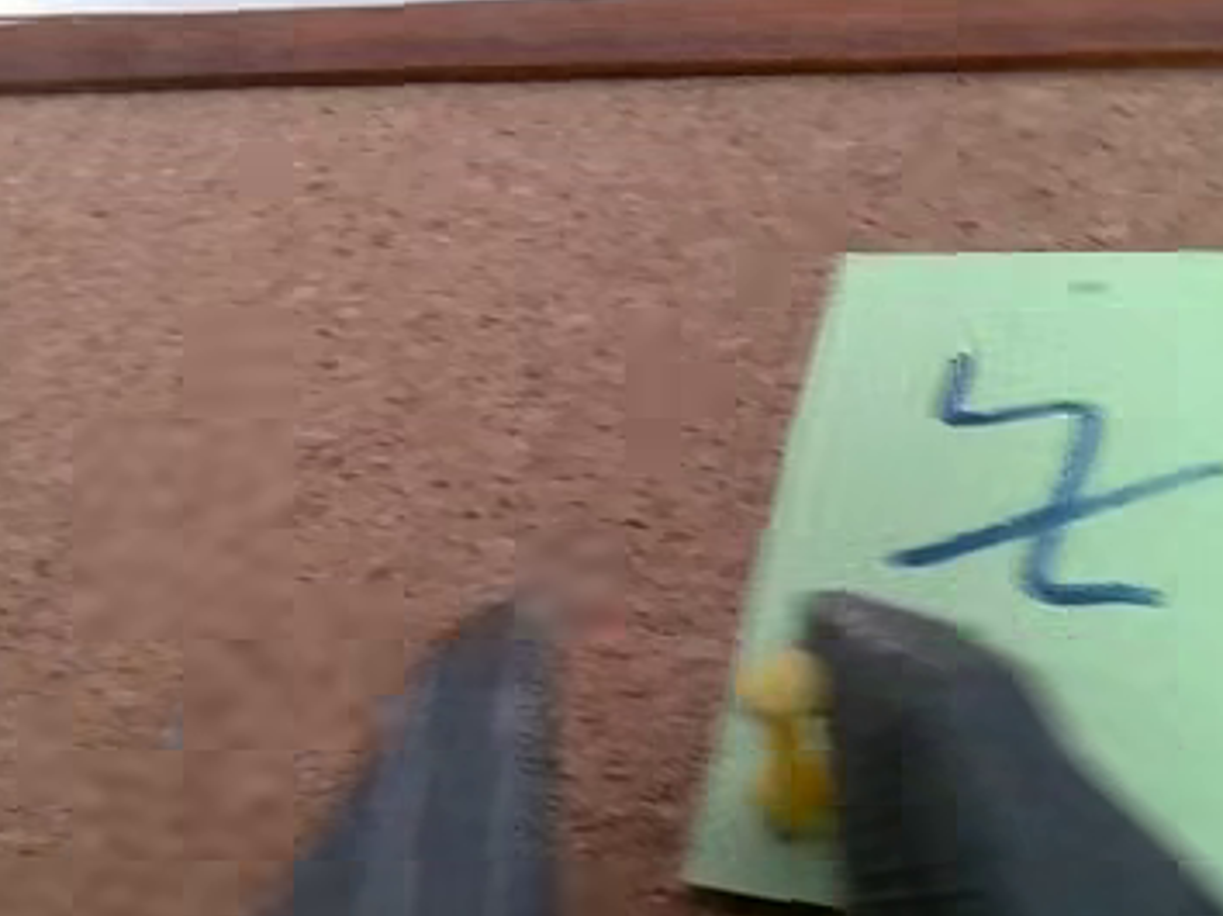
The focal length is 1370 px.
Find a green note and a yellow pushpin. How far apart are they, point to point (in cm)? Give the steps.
Green note: at (1210, 617), depth ~ 11.1 cm
Yellow pushpin: at (785, 689), depth ~ 10.2 cm
Offset across the image ~ 3.7 cm
Depth offset = 11.1 - 10.2 = 0.9 cm
Straight-line distance = sqrt(offset across the image**2 + depth offset**2) = sqrt(3.7**2 + 0.9**2) = 3.8 cm
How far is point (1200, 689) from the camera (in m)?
0.11
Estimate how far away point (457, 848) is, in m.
0.07
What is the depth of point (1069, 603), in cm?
11.4
